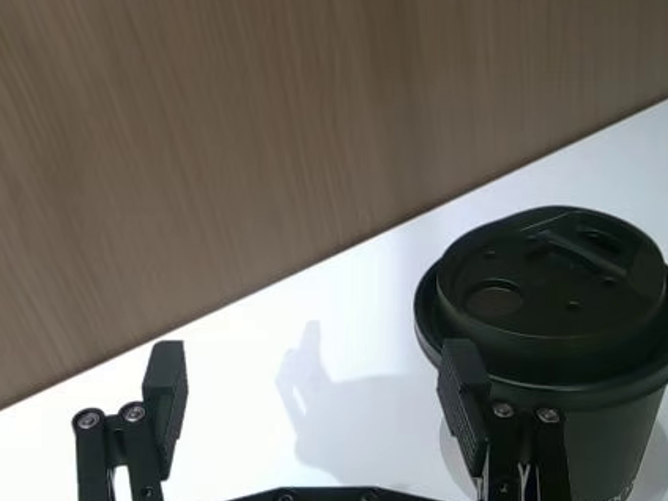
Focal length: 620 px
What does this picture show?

A robot gripper's two black fingers are over a white surface, with a dark lidded cup at the right and a brown wood-grain panel behind.

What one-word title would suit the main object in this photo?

Cup

Which one is more distant from the lens: the cup at <563, 326> or the spot at pixel <520, 208>?

The spot at pixel <520, 208>

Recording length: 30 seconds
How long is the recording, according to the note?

30 seconds

The spot at pixel <251, 289> — depth? Roughly is fine.

Around 0.41 m

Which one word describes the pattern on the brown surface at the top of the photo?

Woodgrain

